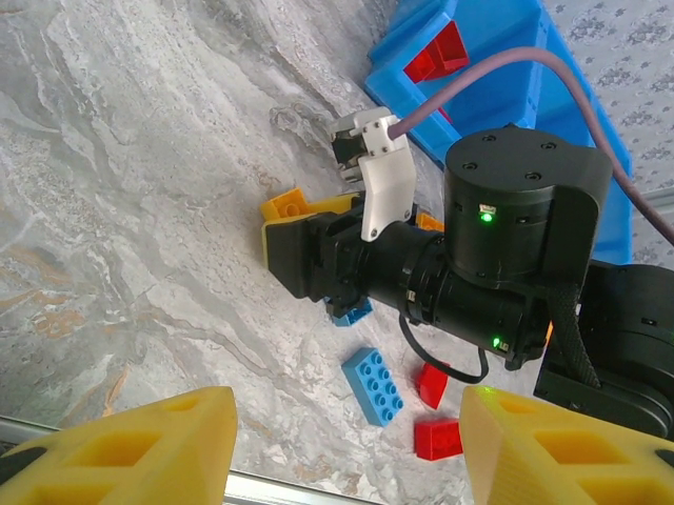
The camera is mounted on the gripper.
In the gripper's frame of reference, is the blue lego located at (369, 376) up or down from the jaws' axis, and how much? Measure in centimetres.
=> 17.9cm down
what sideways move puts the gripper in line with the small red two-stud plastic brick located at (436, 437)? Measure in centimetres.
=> 8.9cm to the right
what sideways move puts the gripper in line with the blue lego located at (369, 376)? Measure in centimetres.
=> 2.0cm to the right
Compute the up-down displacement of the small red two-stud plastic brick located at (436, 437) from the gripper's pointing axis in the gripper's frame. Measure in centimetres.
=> 26.7cm down
